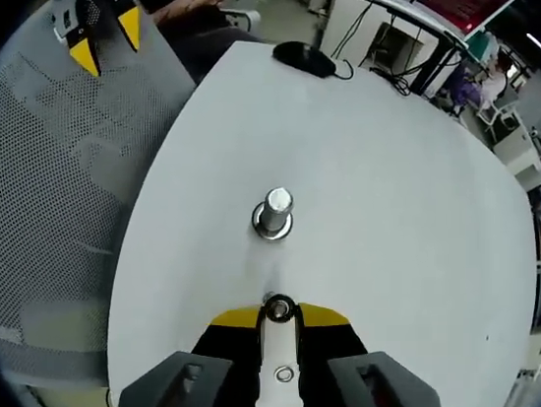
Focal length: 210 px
**Question:** how far behind the spot at (173, 255), depth-wise, is the spot at (296, 158)?
a. 8.0 cm
b. 5.1 cm
c. 19.8 cm
d. 12.6 cm
**Answer:** b.

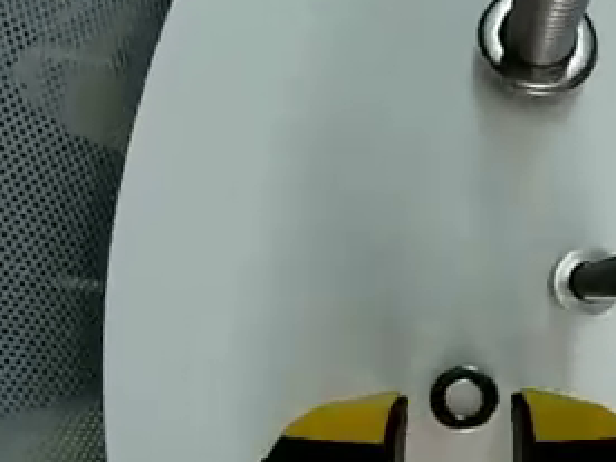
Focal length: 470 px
**Question:** how far behind the spot at (507, 204), depth-wise, is the spot at (88, 275)?
a. 6.9 cm
b. 14.2 cm
**Answer:** a.

